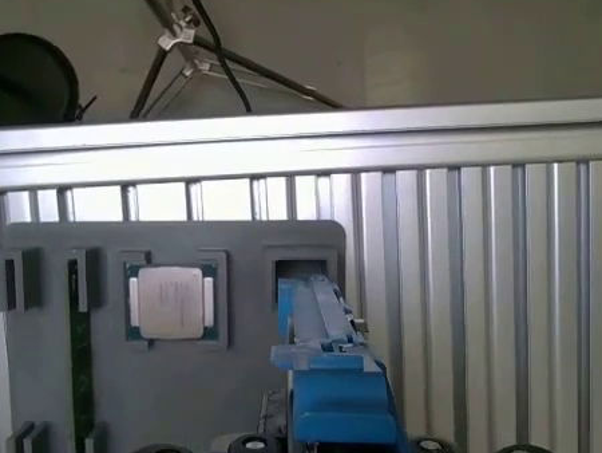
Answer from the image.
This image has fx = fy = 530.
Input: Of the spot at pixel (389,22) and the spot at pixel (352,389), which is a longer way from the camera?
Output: spot at pixel (389,22)
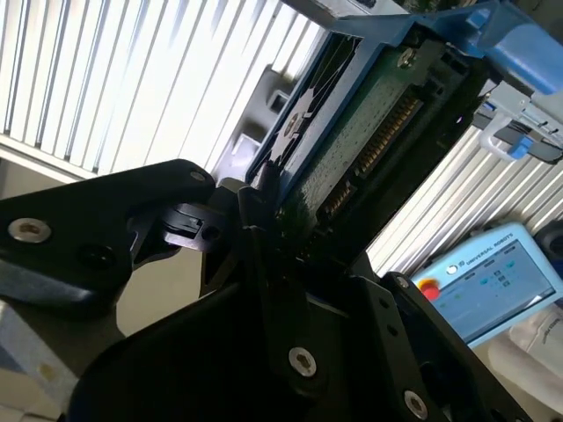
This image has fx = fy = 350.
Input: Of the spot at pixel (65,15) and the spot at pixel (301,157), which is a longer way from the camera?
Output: spot at pixel (65,15)
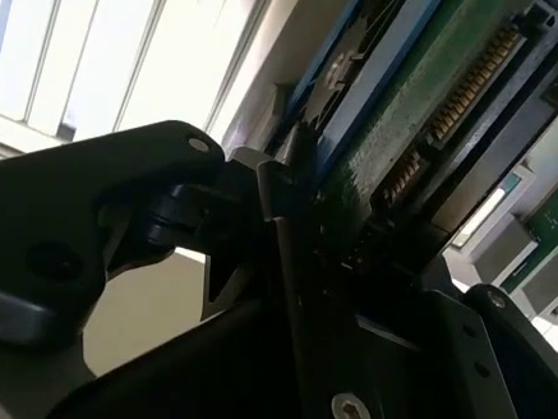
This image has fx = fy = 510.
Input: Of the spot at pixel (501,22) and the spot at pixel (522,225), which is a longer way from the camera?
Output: spot at pixel (522,225)
